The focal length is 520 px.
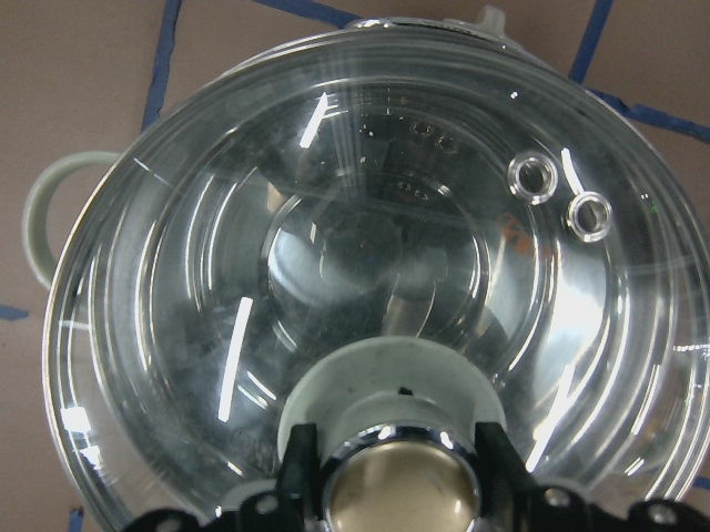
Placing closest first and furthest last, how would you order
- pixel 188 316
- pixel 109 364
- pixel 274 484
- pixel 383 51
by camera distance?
pixel 274 484 < pixel 383 51 < pixel 109 364 < pixel 188 316

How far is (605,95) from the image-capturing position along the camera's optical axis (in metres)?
0.318

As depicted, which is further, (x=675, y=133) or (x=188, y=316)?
(x=675, y=133)

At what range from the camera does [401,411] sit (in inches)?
5.69

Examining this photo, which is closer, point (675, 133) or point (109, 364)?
point (109, 364)

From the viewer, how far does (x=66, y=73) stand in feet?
1.012

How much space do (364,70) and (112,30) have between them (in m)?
0.204

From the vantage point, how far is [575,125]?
0.184 metres

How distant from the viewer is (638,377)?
0.696 feet

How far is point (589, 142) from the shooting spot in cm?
18.6

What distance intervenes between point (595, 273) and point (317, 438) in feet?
0.452

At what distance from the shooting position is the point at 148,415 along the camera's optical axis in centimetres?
21.0

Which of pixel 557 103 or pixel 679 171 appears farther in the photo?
pixel 679 171

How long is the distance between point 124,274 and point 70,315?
0.023 metres

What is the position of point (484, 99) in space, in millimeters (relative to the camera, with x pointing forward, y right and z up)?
(185, 46, 60)

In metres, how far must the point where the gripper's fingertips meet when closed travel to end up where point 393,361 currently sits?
0.027

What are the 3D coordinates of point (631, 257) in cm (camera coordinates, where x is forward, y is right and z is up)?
(20.3, 10.8, 0.3)

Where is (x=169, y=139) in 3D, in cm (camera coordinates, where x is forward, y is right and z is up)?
(18.1, -6.6, 4.5)

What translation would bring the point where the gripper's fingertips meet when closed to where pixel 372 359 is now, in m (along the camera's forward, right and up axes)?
(0.005, -0.007, 0.028)

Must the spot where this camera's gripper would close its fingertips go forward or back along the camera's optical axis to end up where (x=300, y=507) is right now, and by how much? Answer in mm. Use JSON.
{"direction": "back", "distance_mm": 42}

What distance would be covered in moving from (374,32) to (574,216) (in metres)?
0.106

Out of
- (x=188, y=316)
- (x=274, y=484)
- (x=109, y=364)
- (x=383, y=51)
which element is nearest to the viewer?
(x=274, y=484)

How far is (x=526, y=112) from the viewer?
0.185 meters

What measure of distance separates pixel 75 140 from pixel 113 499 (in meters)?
0.224

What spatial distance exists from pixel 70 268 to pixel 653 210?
0.212 m

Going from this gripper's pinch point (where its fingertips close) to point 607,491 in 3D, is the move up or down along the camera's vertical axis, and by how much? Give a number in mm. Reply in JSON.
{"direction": "down", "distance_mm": 35}

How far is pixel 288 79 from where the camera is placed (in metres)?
0.181
